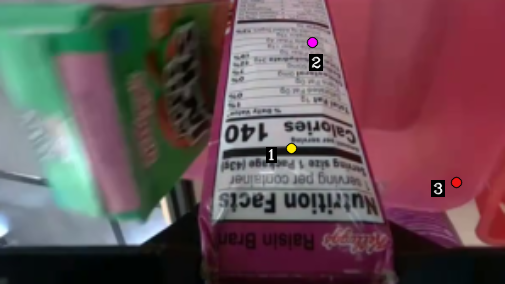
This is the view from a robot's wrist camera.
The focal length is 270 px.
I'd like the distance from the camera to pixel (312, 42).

approx. 0.092 meters

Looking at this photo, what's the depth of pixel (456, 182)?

approx. 0.176 meters

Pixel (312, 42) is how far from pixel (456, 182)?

approx. 0.153 meters

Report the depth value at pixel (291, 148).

approx. 0.068 meters

